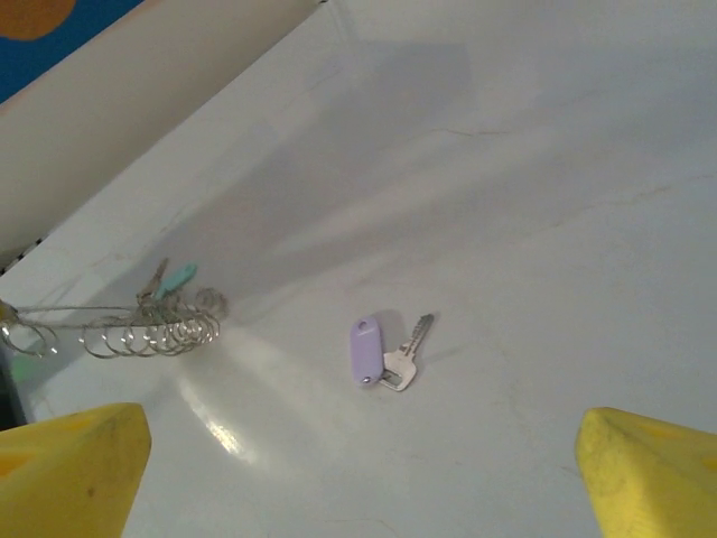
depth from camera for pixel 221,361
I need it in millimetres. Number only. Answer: 320
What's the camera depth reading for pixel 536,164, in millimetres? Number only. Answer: 323
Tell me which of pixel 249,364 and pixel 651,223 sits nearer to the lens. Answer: pixel 651,223
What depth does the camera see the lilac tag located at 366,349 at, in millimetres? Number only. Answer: 274
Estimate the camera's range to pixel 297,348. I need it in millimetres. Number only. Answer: 301
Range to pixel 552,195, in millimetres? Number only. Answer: 299
